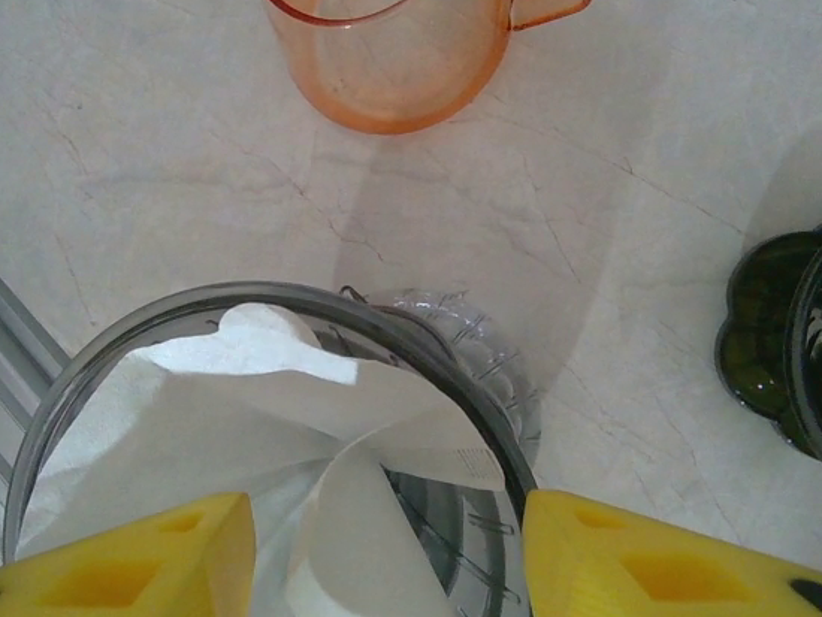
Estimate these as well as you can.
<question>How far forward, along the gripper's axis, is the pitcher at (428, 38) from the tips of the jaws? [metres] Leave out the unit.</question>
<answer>0.226</answer>
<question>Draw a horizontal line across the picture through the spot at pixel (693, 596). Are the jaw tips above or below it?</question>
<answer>above</answer>
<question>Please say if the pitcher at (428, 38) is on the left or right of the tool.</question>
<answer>right</answer>
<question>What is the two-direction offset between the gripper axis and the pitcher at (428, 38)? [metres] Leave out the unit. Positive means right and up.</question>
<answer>0.021, 0.063</answer>
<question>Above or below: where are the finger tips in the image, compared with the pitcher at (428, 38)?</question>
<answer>below</answer>
